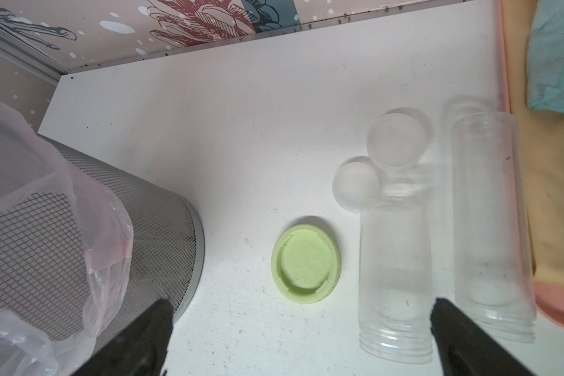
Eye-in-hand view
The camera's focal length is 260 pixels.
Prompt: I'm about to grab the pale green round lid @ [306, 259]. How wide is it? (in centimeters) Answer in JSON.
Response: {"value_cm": 8.1}

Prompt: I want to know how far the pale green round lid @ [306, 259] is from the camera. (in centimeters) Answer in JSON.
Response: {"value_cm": 30.4}

